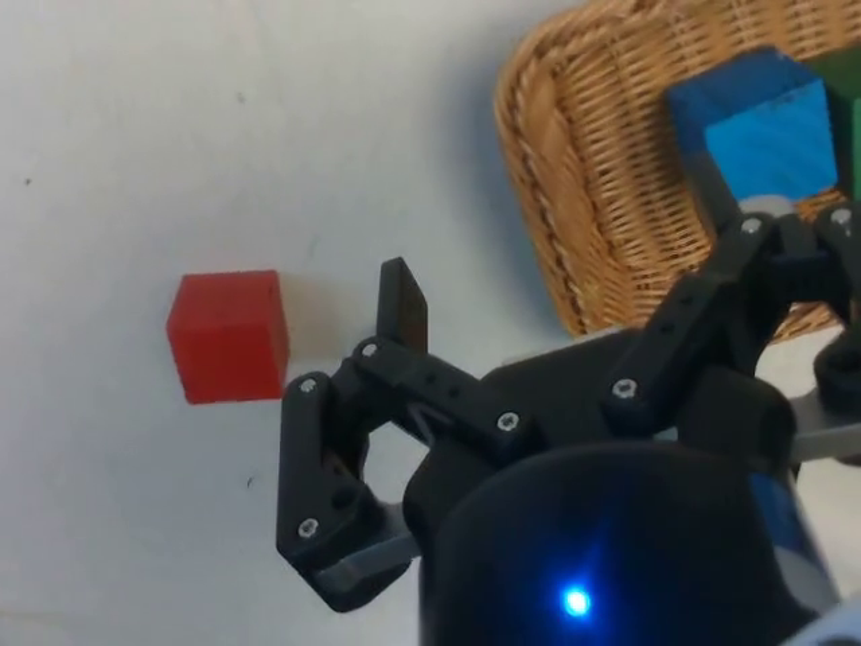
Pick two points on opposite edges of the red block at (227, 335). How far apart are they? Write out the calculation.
Actual span ≈ 6.6 cm
Edge pixels: (224, 274), (232, 400)
Span in pixels = √((232 - 224)² + (400 - 274)²) = 126 px
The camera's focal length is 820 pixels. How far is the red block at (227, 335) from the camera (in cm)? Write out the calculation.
Distance = focal length · actual span / span in pixels = 820 · 6.6 / 126 = 43.0 cm
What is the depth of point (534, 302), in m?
0.453
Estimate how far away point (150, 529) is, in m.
0.541
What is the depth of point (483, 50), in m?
0.373
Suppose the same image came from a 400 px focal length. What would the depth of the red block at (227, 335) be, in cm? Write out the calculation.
Distance = focal length · actual span / span in pixels = 400 · 6.6 / 126 = 21.0 cm
